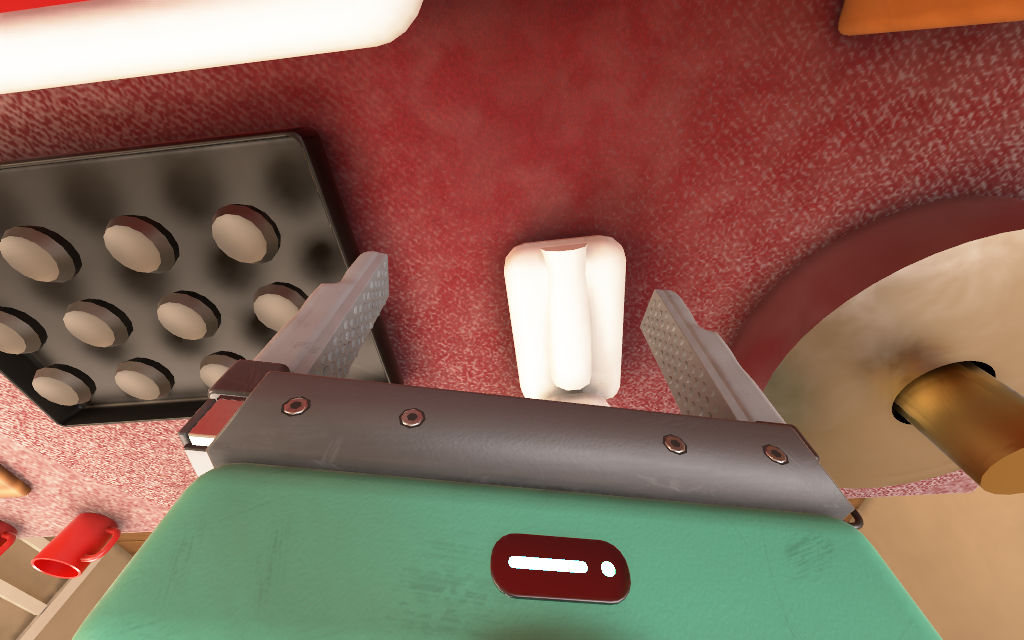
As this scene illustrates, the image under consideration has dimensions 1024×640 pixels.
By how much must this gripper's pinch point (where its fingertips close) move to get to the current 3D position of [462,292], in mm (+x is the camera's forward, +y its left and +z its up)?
(306, 64, 22)

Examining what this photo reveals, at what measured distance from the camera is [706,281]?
45.9cm

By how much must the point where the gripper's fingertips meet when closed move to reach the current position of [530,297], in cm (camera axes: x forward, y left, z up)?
(24.0, -1.6, 1.2)

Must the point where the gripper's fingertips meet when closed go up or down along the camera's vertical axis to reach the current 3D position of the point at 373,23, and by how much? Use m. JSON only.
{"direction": "up", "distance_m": 0.075}

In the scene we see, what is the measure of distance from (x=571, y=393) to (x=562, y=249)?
19.1cm

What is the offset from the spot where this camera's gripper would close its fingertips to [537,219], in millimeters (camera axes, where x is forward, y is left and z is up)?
(255, -24, 97)

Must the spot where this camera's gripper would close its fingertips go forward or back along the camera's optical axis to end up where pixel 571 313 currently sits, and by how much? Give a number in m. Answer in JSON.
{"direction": "forward", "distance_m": 0.233}

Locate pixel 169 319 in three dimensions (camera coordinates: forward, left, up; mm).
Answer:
(426, 378, 1)

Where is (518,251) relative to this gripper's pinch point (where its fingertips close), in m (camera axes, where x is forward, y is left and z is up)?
(0.237, -0.003, 0.059)

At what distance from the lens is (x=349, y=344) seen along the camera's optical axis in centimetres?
12.1

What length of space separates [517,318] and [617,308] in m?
0.109

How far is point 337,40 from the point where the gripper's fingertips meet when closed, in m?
0.104

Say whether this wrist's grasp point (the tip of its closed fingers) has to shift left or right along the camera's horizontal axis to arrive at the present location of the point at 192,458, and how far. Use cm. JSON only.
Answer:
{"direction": "left", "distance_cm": 6.6}

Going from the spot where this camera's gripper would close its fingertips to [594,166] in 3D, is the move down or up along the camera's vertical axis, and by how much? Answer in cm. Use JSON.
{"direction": "up", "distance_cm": 14.3}

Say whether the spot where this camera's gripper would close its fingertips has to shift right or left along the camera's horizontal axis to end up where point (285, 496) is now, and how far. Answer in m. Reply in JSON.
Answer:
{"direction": "left", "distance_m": 0.036}

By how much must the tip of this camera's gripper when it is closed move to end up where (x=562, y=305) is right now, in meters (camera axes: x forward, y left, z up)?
(0.230, -0.048, 0.003)

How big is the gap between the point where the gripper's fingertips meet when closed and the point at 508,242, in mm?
281

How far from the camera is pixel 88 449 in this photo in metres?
0.642

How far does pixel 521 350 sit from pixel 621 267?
0.482 ft

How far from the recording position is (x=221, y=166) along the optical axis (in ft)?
1.271
